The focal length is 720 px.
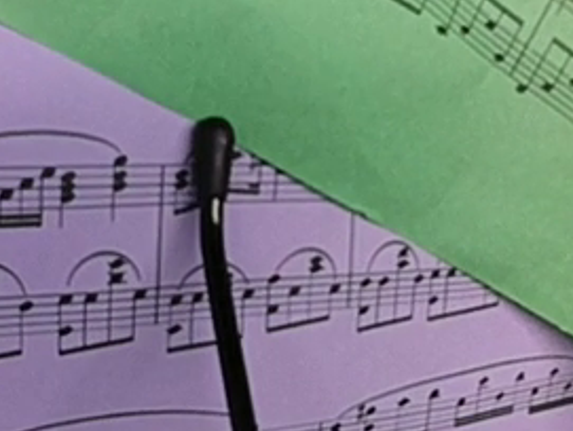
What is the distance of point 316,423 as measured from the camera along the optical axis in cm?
12.6

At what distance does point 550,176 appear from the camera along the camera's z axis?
0.451 feet

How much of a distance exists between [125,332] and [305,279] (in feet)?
0.104

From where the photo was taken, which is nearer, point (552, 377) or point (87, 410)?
point (87, 410)

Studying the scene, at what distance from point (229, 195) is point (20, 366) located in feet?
0.134

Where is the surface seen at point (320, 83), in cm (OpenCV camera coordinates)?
(0.5, -2.1, 11.2)

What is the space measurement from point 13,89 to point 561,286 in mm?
114

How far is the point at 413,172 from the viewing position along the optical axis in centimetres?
12.5

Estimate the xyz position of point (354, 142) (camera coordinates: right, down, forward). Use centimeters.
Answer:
(1.1, -1.2, 11.8)

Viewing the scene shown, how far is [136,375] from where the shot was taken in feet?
0.352

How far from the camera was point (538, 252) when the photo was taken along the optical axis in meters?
0.142

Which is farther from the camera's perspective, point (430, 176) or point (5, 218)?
point (430, 176)

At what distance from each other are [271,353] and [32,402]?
40 mm

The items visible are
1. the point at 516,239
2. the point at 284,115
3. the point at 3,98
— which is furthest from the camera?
the point at 516,239

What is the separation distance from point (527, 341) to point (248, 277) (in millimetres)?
68

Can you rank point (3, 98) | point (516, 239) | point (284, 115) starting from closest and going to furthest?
point (3, 98) → point (284, 115) → point (516, 239)

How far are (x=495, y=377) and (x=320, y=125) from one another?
69 millimetres

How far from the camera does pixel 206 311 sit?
11.2cm

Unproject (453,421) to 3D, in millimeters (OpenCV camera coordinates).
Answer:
(34, 42, 141)

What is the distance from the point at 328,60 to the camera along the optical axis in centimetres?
11.2

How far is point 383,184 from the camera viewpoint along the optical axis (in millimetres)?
123

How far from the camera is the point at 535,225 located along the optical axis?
140mm

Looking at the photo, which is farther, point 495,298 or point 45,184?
point 495,298
